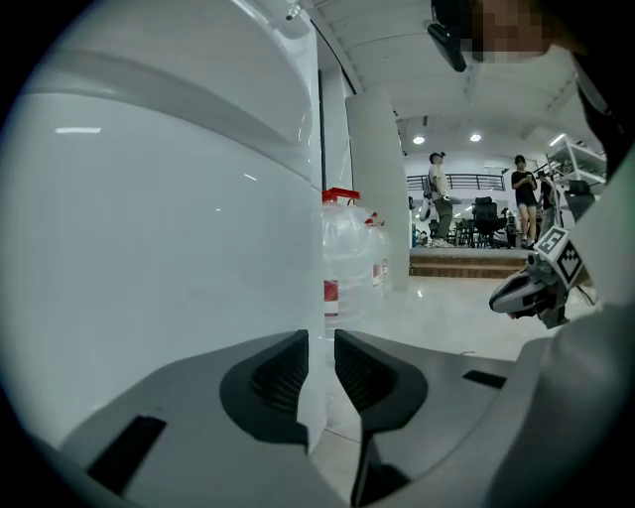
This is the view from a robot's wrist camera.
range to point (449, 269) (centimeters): 128.8
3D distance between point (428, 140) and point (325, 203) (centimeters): 706.7
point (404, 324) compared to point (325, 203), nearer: point (325, 203)
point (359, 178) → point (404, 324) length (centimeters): 108.1
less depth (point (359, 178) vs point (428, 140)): point (359, 178)
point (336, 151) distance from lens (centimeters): 118.2
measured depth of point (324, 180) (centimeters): 126.1
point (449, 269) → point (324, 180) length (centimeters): 156.3
